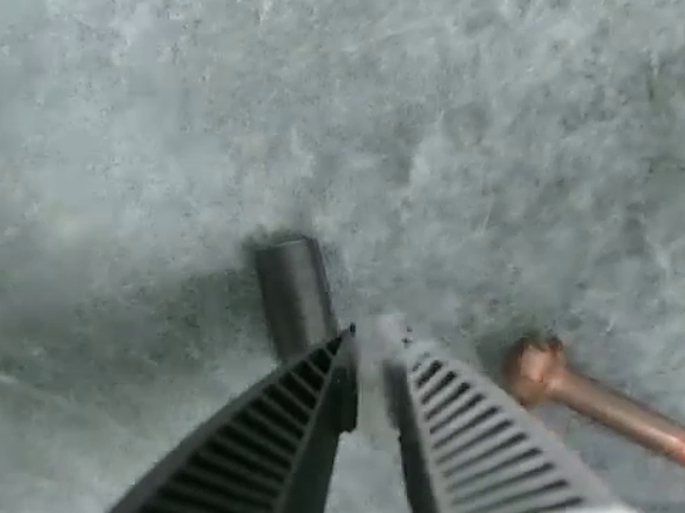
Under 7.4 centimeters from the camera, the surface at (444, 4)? No
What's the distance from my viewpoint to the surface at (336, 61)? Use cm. 18.6 centimeters.
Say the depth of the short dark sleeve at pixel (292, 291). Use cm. It's roughly 17.0 centimeters from the lens.
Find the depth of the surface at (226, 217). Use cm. 18.7 centimeters, roughly.
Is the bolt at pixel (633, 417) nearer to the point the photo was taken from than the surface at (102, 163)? Yes
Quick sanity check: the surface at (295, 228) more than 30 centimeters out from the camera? No
